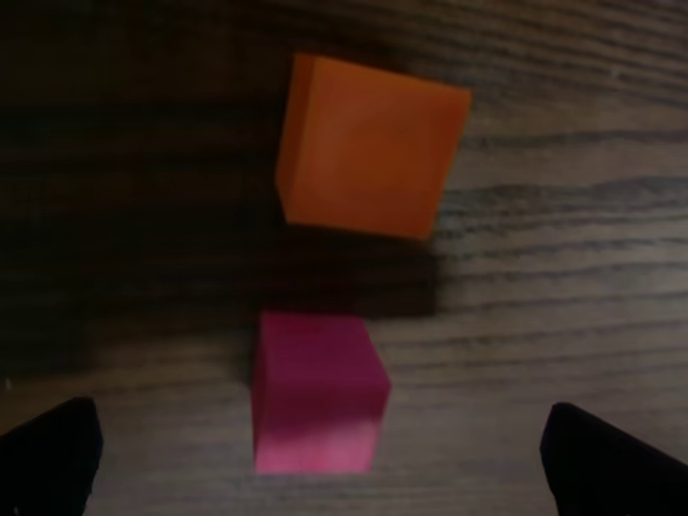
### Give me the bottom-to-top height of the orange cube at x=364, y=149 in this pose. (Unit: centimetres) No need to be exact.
3 centimeters.

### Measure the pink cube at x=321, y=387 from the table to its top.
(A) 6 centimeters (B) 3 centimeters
B

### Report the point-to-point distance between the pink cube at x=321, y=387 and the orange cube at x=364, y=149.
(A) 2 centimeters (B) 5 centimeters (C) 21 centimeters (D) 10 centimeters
B

